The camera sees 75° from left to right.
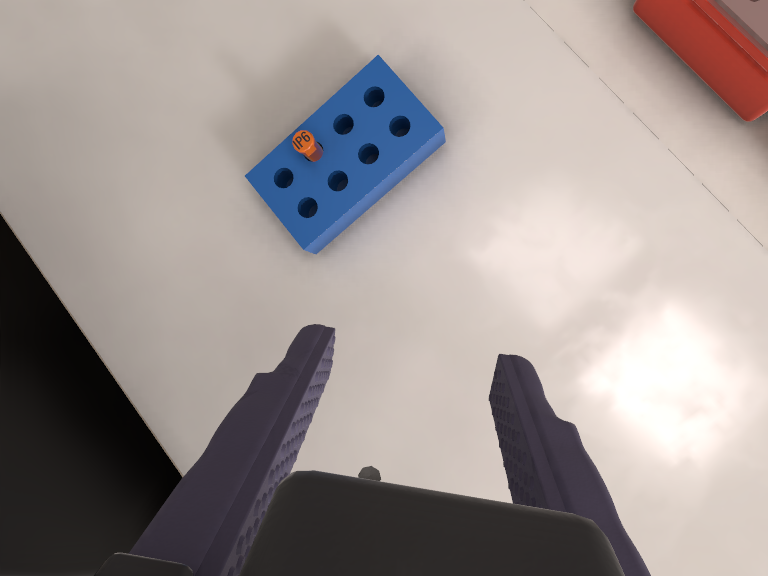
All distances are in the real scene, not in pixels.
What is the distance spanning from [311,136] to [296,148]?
1.1cm

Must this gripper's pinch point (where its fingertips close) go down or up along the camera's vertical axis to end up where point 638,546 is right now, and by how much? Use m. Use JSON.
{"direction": "down", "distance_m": 0.121}

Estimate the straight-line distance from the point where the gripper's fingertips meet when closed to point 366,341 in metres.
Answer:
0.151

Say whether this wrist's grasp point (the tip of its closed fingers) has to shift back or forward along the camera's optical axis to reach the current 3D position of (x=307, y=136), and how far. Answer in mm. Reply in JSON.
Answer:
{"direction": "forward", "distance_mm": 115}

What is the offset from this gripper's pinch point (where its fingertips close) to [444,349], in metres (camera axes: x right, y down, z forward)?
(0.027, 0.013, 0.141)

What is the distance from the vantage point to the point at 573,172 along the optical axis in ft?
0.981

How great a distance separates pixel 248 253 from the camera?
1.092ft

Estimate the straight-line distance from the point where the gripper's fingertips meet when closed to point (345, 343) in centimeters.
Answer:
15.6

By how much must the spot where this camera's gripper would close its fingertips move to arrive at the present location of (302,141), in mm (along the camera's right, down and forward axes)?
(-55, -107, 116)

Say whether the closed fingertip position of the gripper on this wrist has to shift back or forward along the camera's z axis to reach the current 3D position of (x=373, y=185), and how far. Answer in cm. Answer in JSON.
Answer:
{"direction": "forward", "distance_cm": 12.8}

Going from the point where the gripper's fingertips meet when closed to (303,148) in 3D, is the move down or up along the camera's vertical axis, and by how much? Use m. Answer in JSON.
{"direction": "up", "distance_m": 0.103}

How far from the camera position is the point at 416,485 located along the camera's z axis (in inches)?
12.09

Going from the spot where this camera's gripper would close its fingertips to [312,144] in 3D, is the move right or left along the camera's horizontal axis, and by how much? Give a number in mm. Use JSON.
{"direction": "left", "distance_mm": 50}

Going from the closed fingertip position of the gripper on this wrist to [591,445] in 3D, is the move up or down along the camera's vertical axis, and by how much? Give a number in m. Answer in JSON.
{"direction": "down", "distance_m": 0.066}

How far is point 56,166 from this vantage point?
0.361m

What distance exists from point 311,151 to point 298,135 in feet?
0.039

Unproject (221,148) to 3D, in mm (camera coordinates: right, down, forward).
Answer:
(-110, -94, 339)

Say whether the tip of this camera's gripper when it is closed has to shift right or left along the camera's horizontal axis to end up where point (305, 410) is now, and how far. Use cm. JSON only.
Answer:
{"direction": "left", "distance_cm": 2.9}

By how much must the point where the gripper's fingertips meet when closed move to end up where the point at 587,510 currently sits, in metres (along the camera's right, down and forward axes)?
(0.029, 0.017, -0.071)
